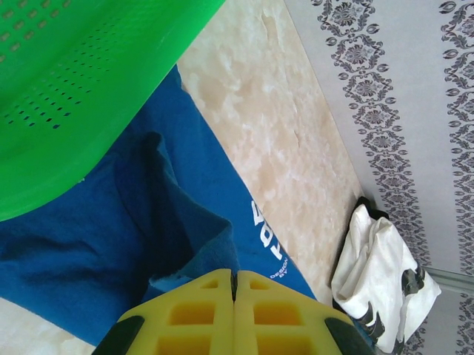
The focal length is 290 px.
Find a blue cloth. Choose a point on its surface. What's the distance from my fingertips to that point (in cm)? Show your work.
Where the fingertips would meet: pixel (234, 286), depth ≈ 9.4 cm
Blue cloth: pixel (164, 214), depth ≈ 21.5 cm
Ahead = object depth - fingertip depth = 21.5 - 9.4 = 12.1 cm
Right of the fingertips ≈ -5.1 cm
Down from the fingertips ≈ -0.9 cm
Total distance = √(ahead² + right² + down²) = √(12.1² + (-5.1)² + (-0.9)²) = 13.2 cm
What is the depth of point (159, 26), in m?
0.148
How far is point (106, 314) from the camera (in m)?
0.205
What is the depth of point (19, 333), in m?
0.184
